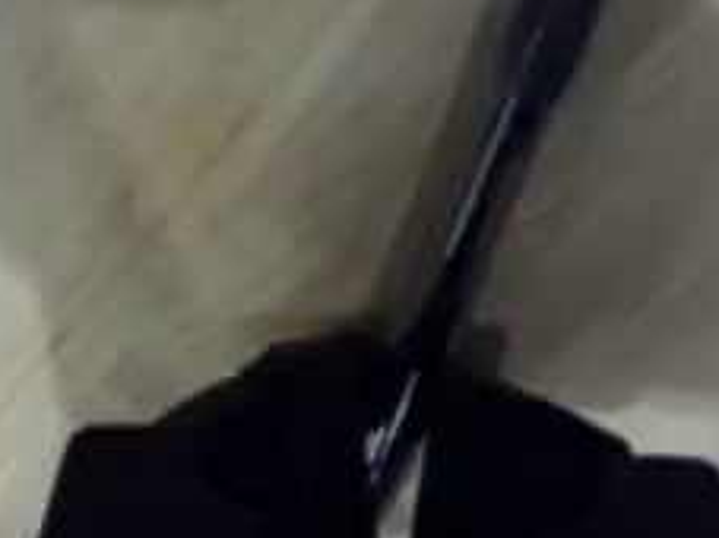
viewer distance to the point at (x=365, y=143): 0.184 m.
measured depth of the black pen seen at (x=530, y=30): 0.171 m.
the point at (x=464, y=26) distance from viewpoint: 0.176 m.
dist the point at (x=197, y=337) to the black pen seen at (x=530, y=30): 0.077 m.
